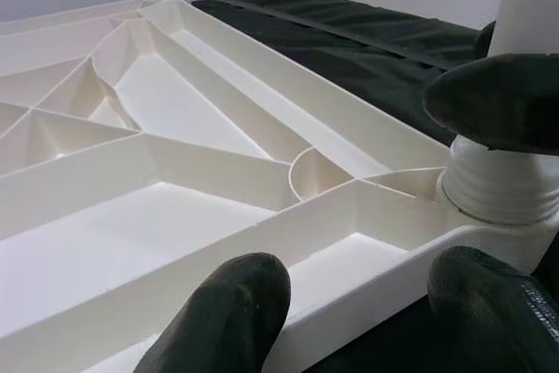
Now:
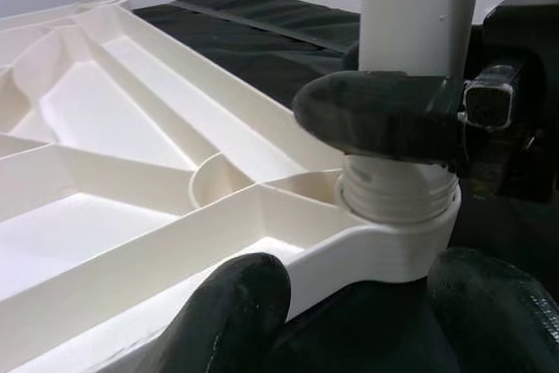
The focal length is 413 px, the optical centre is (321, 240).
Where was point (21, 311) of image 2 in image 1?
[142, 296]
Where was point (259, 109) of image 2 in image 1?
[337, 105]
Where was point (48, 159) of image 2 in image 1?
[138, 147]
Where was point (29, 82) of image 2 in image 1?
[104, 72]
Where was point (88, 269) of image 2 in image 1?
[206, 257]
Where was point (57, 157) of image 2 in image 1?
[146, 145]
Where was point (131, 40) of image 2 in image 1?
[192, 34]
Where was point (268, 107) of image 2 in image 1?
[349, 103]
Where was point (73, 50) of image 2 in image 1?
[139, 42]
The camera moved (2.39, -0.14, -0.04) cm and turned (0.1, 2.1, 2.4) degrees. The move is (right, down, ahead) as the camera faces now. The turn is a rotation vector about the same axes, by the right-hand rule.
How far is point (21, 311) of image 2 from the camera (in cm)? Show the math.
Same point in image 1: (142, 296)
Lens distortion: small
Without the rotation = (142, 296) rotated by (-0.1, -2.1, -2.4) degrees = (126, 306)
Disparity in x = 126 − 21 = 105 px
Pixels from centre = 126 − 321 = -195 px
Depth = (focal length × move right − pixels from centre × move ahead) ÷ disparity = (413 × 2.39 − (-195) × (-0.04)) ÷ 105 = (987.07 − 7.8) ÷ 105 = 979.27 ÷ 105 = 9.3 cm
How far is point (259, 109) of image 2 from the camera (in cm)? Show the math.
Same point in image 1: (337, 105)
Lens distortion: small
Without the rotation = (337, 105) rotated by (-0.1, -2.1, -2.4) degrees = (316, 106)
Disparity in x = 316 − 259 = 57 px
Pixels from centre = 316 − 321 = -5 px
Depth = (focal length × move right − pixels from centre × move ahead) ÷ disparity = (413 × 2.39 − (-5) × (-0.04)) ÷ 57 = (987.07 − 0.2) ÷ 57 = 986.87 ÷ 57 = 17.3 cm
